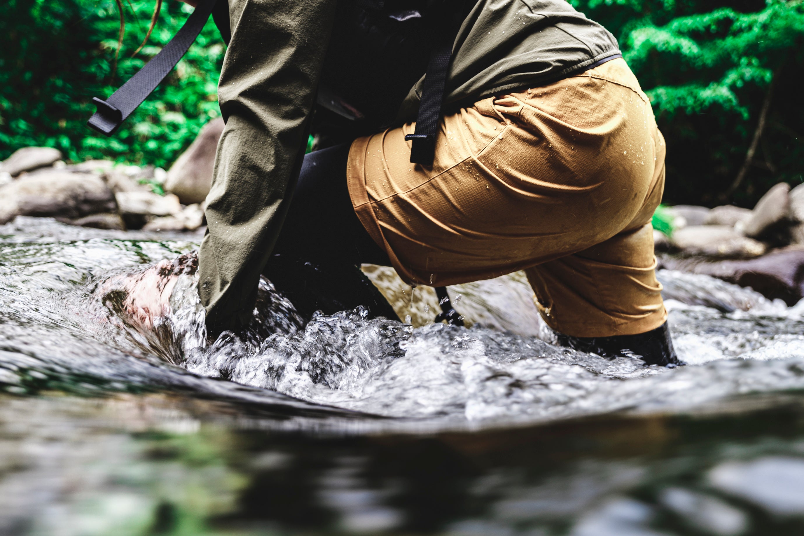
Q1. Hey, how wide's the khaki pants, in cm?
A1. 43.0 centimeters

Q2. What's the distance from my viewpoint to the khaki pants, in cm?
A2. 98.1 centimeters

